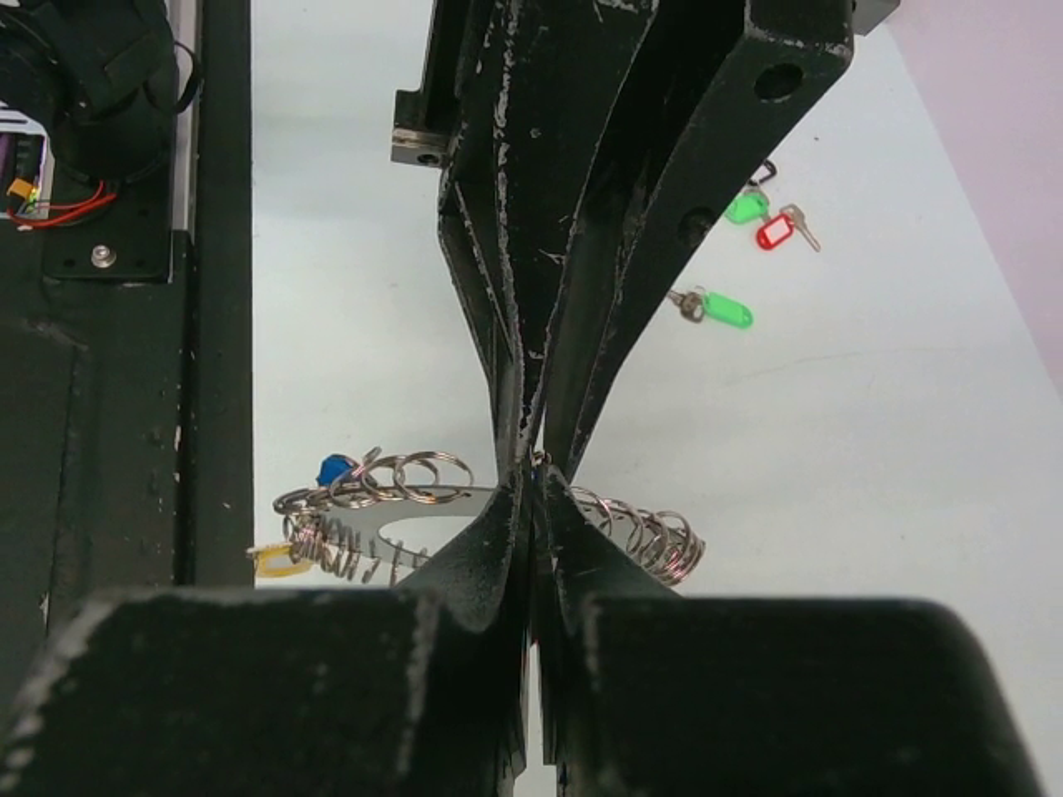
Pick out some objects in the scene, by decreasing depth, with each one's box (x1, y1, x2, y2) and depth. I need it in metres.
1. green key tag: [724, 189, 769, 224], 0.590 m
2. red key tag: [756, 213, 796, 251], 0.587 m
3. green key tag: [703, 292, 754, 329], 0.535 m
4. silver key: [668, 291, 704, 324], 0.532 m

